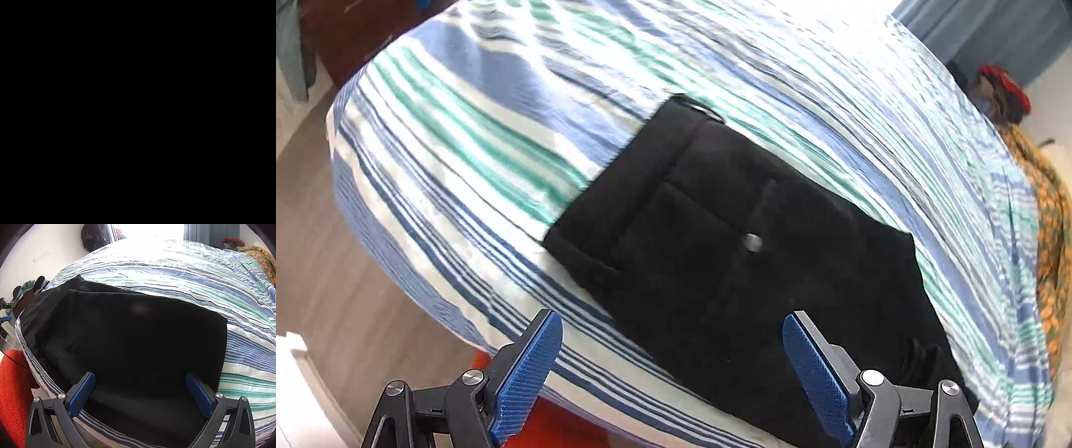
- est. distance the surface at (182, 374) to the surface at (177, 343) (centimetres): 3.4
- distance from camera to the surface at (182, 374) (centimetres): 10.4
- nearest to cam (the surface at (154, 359)|the surface at (161, 262)): surface at (154, 359)
